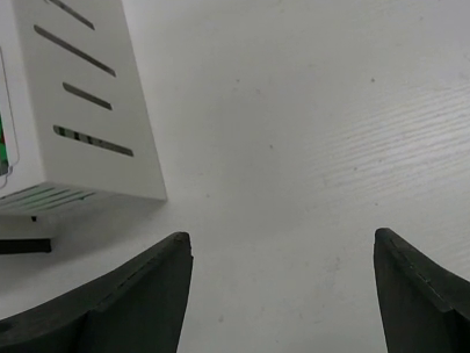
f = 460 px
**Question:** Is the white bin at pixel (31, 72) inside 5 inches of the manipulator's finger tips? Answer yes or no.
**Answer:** No.

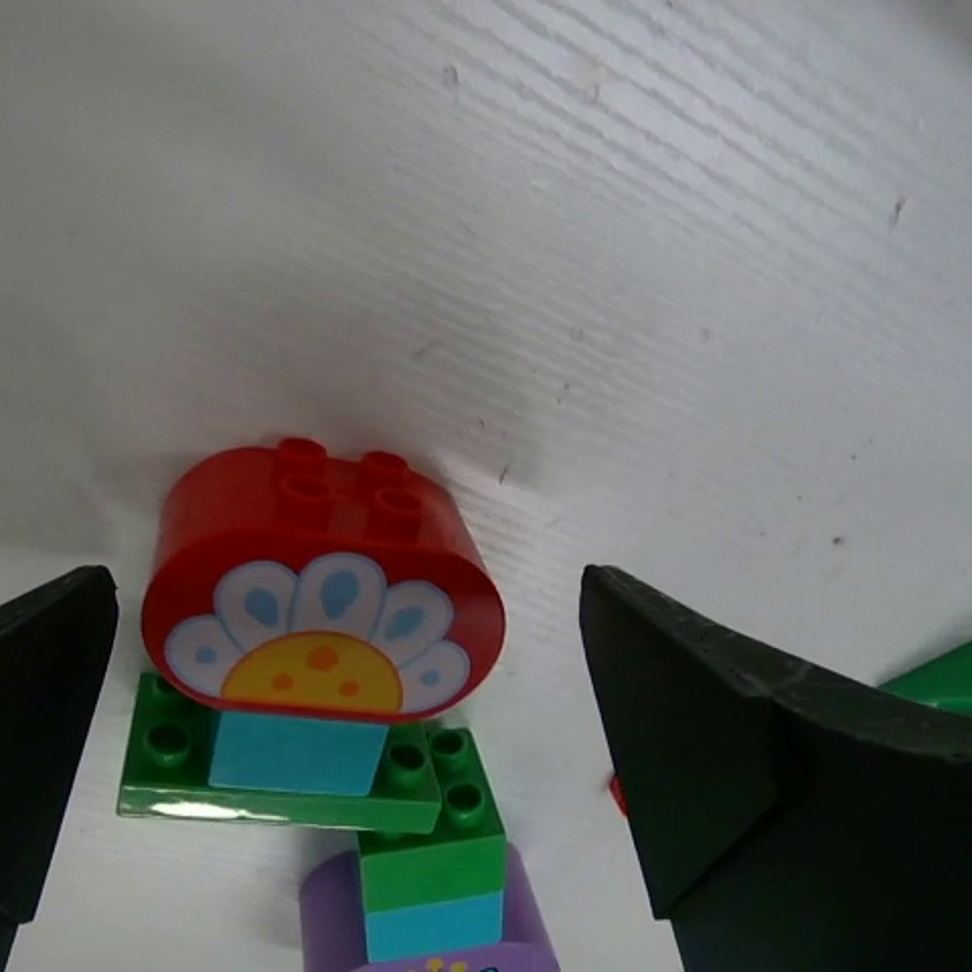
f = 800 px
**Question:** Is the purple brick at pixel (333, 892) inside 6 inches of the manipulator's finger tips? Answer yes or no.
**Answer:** Yes.

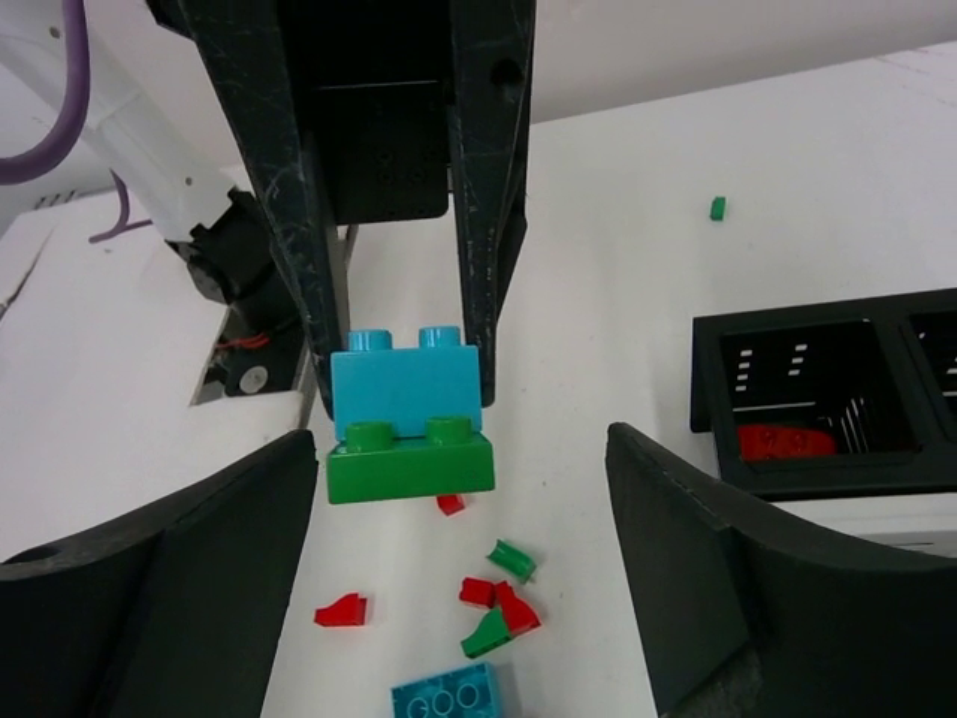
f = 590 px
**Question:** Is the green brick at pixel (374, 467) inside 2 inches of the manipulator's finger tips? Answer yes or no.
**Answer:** Yes.

